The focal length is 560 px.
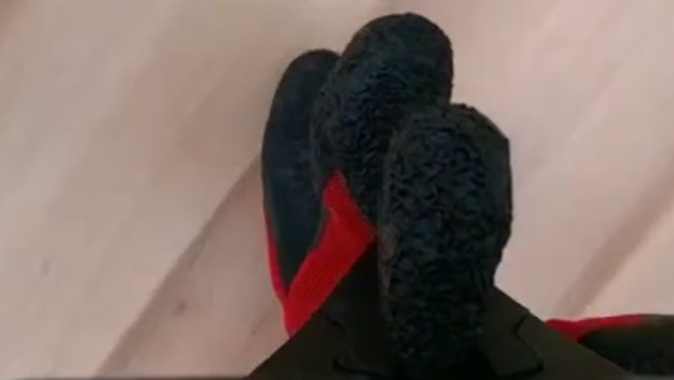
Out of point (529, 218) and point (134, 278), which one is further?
point (529, 218)

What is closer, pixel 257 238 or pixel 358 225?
pixel 358 225

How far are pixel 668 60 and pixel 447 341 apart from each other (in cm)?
17.3

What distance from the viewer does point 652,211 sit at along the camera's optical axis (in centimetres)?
20.7

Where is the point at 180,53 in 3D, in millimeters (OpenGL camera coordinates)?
(-42, 37, -150)

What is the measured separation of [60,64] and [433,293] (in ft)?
0.403

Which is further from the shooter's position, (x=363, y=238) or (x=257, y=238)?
(x=257, y=238)

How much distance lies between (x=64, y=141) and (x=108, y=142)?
0.011m

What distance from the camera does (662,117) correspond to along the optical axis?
0.196 m

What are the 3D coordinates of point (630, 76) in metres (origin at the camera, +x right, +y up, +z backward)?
(0.102, 0.039, -0.187)

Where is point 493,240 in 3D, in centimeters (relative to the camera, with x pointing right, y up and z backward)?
(1.8, -0.6, -6.5)

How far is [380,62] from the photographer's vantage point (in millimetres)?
95

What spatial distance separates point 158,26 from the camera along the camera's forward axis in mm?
147

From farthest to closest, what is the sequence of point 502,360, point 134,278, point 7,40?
point 134,278, point 7,40, point 502,360

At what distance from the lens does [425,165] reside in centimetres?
6.7

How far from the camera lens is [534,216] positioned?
19.4cm

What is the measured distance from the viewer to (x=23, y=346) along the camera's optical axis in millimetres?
164

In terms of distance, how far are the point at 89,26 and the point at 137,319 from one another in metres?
0.085

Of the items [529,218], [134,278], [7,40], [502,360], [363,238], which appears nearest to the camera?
[502,360]

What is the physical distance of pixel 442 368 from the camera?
0.216 ft

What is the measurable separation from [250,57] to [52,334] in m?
0.099

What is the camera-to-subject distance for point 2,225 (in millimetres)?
152
